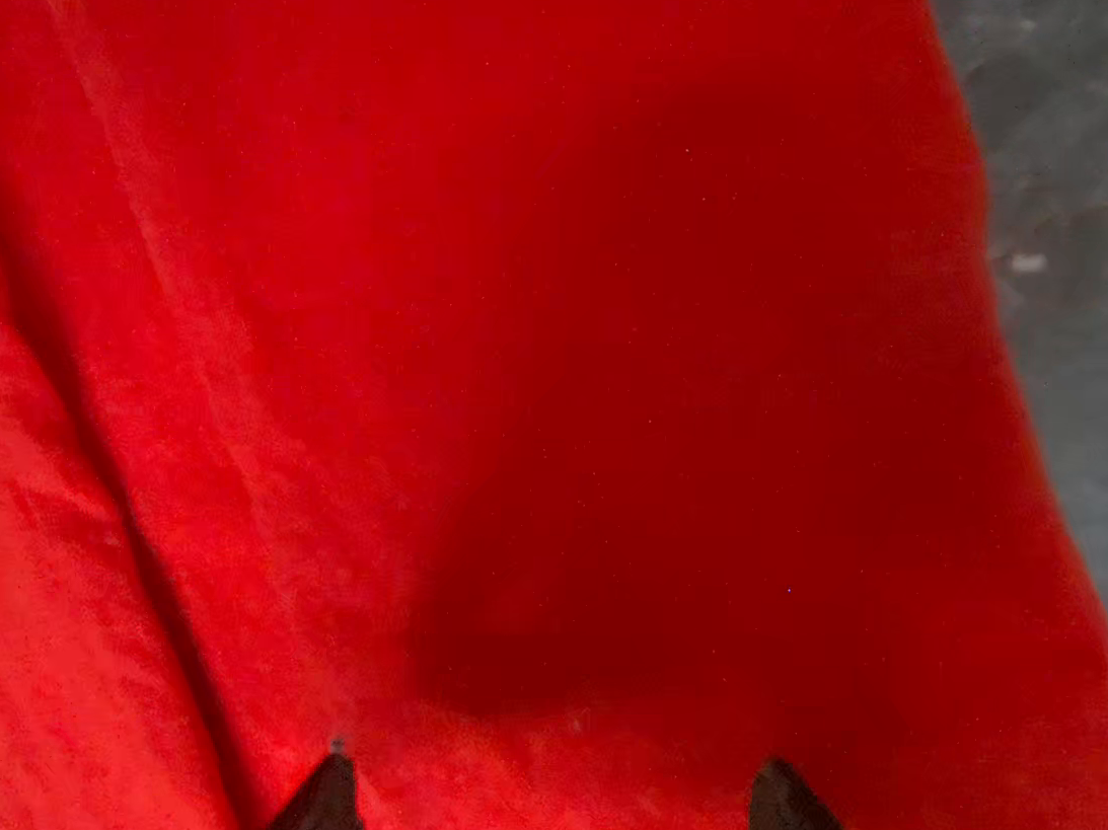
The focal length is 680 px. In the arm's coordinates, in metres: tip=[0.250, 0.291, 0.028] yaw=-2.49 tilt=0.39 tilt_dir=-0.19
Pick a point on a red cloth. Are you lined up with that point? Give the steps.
Red cloth: pixel (310, 303)
Spot straight below the gripper: (574, 723)
Error right in the image ≈ -0.043 m
Error up in the image ≈ 0.061 m
Image right, in the arm's axes = (cos(yaw), sin(yaw)) = (cos(-2.49), sin(-2.49)) = (-0.795, -0.606)
Image up, in the arm's axes = (-sin(yaw), cos(yaw)) = (0.606, -0.795)
Move = error right × image right + error up × image up = -0.043 × (-0.795, -0.606) + 0.061 × (0.606, -0.795) = (0.071, -0.022) m
New position = tip + move = (0.250, 0.291) + (0.071, -0.022) = (0.321, 0.269) m
Distance to move = √(0.071² + (-0.022)²) = 0.074 m
Lined up (within 0.02 m)? 0.074 ≥ 0.02, so no
